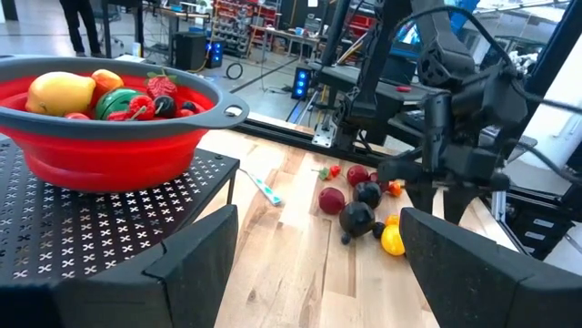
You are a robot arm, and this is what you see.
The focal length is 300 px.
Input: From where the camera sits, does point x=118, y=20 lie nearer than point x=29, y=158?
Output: no
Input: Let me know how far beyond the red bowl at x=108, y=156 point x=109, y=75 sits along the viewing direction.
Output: 3.8 inches
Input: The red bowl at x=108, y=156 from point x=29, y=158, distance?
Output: 2.6 inches
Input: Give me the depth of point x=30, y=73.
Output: 10.8 inches
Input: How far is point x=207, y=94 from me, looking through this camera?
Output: 12.5 inches
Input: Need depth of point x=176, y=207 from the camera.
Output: 10.0 inches
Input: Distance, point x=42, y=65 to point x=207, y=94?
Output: 6.3 inches
